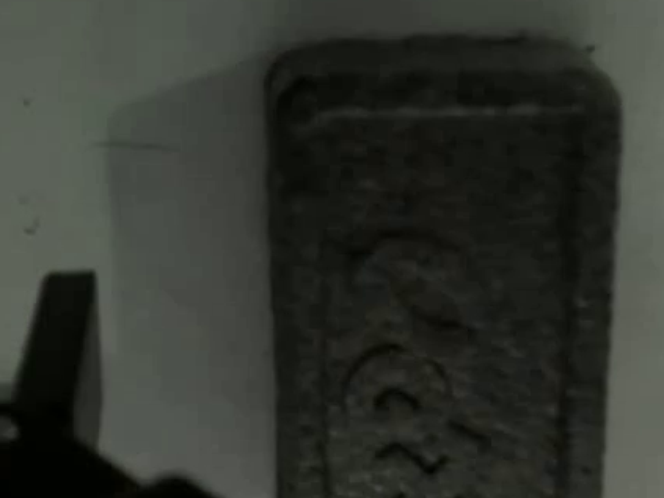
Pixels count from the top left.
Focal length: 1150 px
In three-dimensional space, how far apart are the spot at (258, 140) and the spot at (583, 487), in mm? Just the number.
76

distance from camera to the spot at (471, 332), in mm? Just the number.
176

Give me the depth of the spot at (187, 354). (Unit: mm) Just the number.
206

i need the depth for the spot at (258, 140)
(Unit: mm) Just the number.
196

